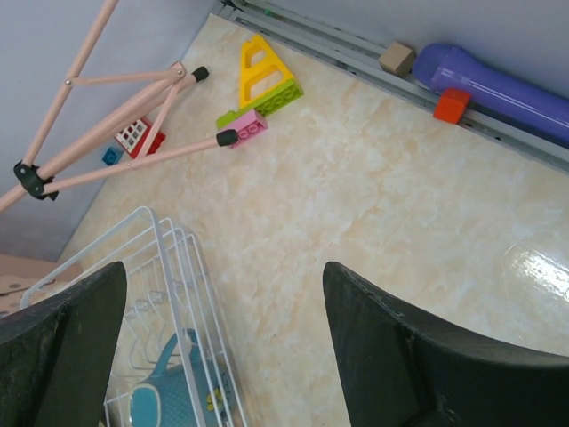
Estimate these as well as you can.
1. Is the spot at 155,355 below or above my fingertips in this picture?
The spot at 155,355 appears below the fingertips in the picture.
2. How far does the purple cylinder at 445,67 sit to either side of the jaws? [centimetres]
Around 22.8 centimetres to the right.
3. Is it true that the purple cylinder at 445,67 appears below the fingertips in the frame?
No.
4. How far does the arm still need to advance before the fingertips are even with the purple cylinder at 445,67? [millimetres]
300 millimetres ahead.
